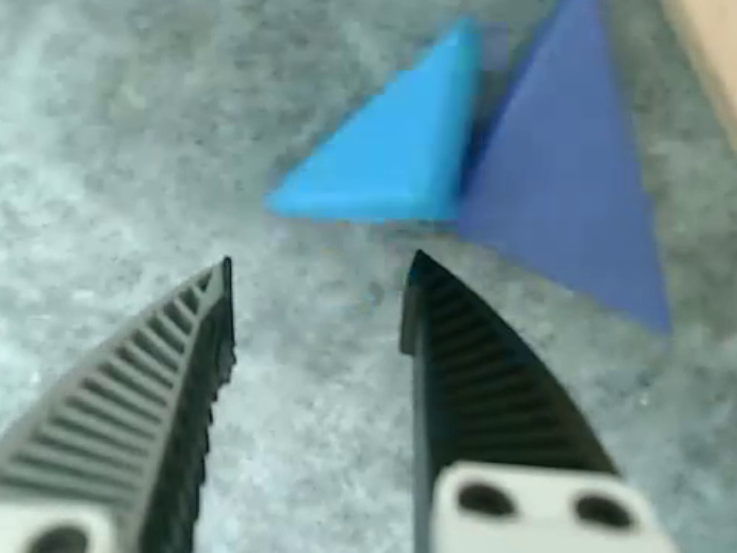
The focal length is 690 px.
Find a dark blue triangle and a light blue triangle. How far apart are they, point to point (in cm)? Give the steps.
Dark blue triangle: at (553, 196), depth ≈ 12.1 cm
Light blue triangle: at (391, 166), depth ≈ 11.3 cm
Offset in the image plane ≈ 3.0 cm
Depth offset = 12.1 - 11.3 = 0.8 cm
Straight-line distance = √(offset in the image plane² + depth offset²) = √(3.0² + 0.8²) = 3.1 cm
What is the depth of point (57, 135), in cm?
12.7
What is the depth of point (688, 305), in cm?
13.5
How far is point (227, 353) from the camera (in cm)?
11.7
